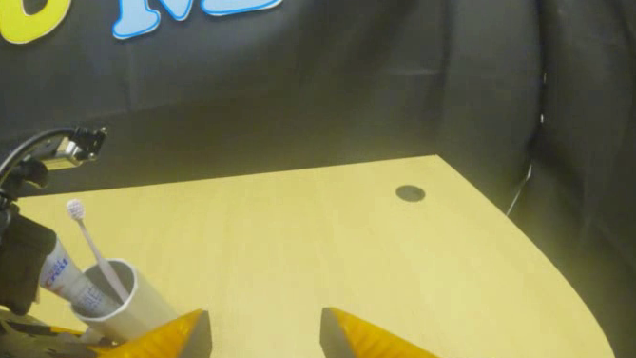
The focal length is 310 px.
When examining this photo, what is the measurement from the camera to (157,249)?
43.9cm

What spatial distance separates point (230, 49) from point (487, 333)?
0.656 m

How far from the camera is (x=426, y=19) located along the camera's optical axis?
0.510 metres

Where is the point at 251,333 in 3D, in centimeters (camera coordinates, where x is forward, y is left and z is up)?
(30.6, 7.0, -20.2)

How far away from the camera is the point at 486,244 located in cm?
41.8

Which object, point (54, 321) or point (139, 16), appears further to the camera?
point (139, 16)

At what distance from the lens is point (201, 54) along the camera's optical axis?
525 mm

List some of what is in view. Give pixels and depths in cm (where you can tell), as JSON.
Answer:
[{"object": "toothbrush", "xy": [92, 246]}, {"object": "bare desktop", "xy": [306, 250], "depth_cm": 43.8}, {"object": "toothpaste", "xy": [68, 279]}, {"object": "cup", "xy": [130, 308]}]

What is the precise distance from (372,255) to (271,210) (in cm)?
20.7

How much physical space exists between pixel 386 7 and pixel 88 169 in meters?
0.817

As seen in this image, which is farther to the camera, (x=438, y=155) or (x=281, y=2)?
(x=438, y=155)

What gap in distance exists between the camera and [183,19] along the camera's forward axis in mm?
485

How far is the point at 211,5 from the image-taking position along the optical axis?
0.469m

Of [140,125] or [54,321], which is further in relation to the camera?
[140,125]

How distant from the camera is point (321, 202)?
21.86 inches

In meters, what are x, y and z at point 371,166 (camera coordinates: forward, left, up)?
(0.674, -0.119, 0.032)

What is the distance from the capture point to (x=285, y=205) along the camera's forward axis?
55.1 cm

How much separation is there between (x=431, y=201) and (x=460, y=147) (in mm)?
222
